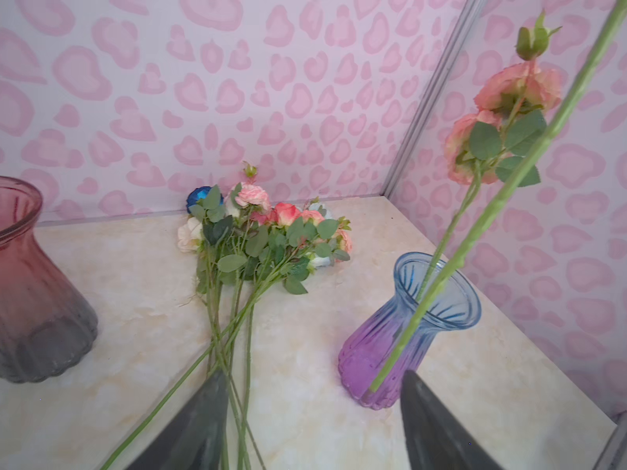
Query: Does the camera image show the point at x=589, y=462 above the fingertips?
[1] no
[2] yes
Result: [1]
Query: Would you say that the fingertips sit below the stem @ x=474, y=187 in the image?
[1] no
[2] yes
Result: [2]
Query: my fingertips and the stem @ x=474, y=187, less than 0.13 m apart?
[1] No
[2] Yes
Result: [1]
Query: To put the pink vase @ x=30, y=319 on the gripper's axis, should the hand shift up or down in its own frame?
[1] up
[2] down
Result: [2]
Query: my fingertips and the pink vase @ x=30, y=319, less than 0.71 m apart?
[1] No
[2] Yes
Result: [2]
